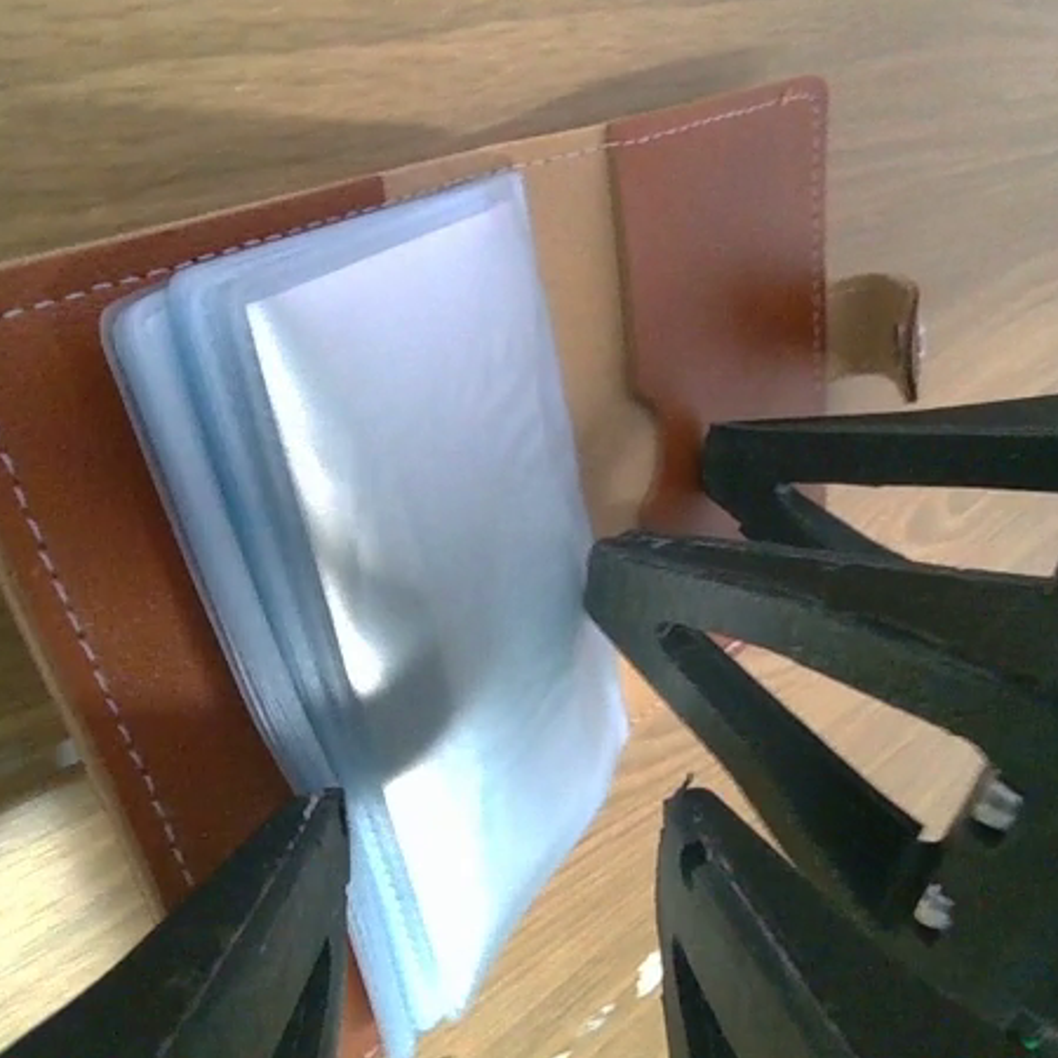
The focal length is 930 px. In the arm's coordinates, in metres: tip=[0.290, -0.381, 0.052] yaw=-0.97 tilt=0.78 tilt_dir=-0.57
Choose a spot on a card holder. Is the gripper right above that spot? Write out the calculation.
Card holder: at (678, 217)
Where the gripper would land: (390, 789)
Gap right in the picture ≈ 0.068 m
Gap up in the picture ≈ 0.072 m
Picture right, in the arm's axes = (cos(yaw), sin(yaw)) = (cos(-0.97), sin(-0.97)) = (0.565, -0.825)
Picture up, in the arm's axes = (-sin(yaw), cos(yaw)) = (0.825, 0.565)
Move = gap right · picture right + gap up · picture up = 0.068 · (0.565, -0.825) + 0.072 · (0.825, 0.565) = (0.098, -0.015) m
Target = tip + move = (0.290, -0.381) + (0.098, -0.015) = (0.388, -0.396) m
Distance to move = √(0.098² + (-0.015)²) = 0.099 m
Lined up (within 0.02 m)? 0.099 ≥ 0.02, so no
